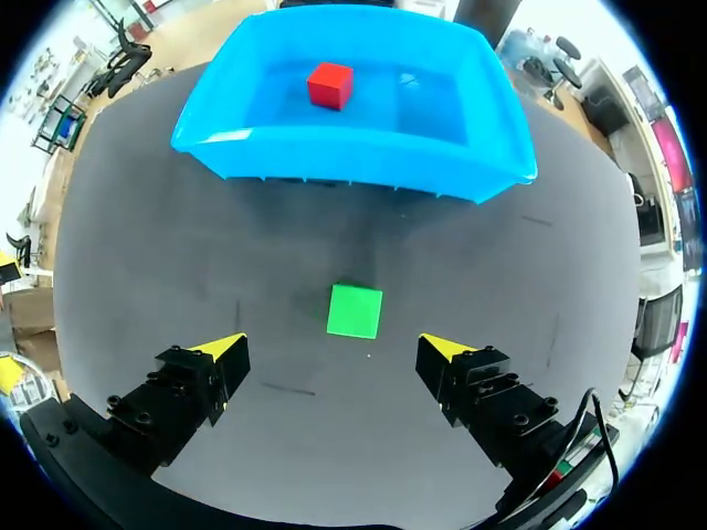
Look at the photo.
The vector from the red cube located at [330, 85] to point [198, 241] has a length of 16.6 cm.
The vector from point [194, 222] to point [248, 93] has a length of 13.0 cm.
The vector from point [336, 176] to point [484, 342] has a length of 17.5 cm.
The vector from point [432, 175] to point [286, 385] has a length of 18.4 cm.
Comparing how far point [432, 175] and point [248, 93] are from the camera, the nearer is point [432, 175].
